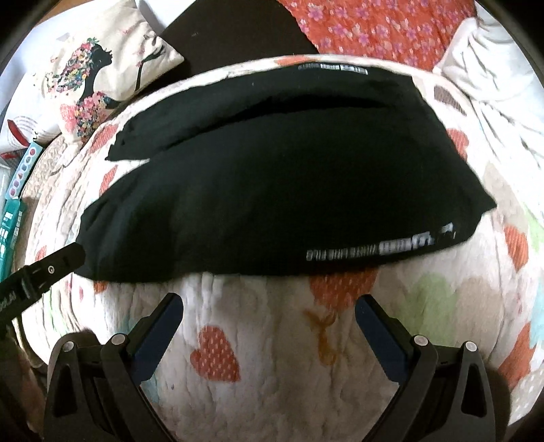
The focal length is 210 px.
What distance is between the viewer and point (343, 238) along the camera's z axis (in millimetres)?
150

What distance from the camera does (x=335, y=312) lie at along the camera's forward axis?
135 mm

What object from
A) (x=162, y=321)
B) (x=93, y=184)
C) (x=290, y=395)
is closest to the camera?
(x=162, y=321)

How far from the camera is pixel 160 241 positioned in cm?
18.1

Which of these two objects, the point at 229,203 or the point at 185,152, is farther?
the point at 185,152

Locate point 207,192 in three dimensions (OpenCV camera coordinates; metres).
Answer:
(-0.058, -0.039, 0.188)

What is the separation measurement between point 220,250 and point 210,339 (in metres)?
0.071

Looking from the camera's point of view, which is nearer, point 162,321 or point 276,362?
point 162,321

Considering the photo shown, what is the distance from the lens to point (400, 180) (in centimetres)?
15.6

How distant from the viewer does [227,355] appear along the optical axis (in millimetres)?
133

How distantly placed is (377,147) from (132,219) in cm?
27.5

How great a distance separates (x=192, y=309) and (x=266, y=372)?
0.244 feet

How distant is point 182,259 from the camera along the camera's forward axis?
16.9cm

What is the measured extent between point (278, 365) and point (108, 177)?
37.3 centimetres

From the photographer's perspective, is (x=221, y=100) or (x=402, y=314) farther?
(x=221, y=100)

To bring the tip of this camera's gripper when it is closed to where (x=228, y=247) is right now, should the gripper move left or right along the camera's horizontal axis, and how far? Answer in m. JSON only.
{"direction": "left", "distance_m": 0.033}

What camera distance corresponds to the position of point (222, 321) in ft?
0.472

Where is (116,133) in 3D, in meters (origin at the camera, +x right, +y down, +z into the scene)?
(-0.338, -0.224, 0.330)

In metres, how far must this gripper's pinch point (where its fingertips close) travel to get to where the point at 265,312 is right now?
0.023

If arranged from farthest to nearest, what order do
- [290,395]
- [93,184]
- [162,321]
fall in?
[93,184]
[290,395]
[162,321]

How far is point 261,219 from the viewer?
166 mm

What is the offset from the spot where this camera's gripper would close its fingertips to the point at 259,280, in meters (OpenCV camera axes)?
(-0.008, -0.003, 0.022)

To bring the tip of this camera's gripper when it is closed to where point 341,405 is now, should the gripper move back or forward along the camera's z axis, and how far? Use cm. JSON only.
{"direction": "back", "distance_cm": 2.4}

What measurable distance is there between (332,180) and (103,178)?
1.228 feet

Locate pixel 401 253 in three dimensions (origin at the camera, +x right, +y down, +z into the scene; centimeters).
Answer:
(10.4, 1.5, 14.0)

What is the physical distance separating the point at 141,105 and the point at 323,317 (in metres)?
0.537

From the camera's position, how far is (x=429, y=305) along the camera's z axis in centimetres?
12.3
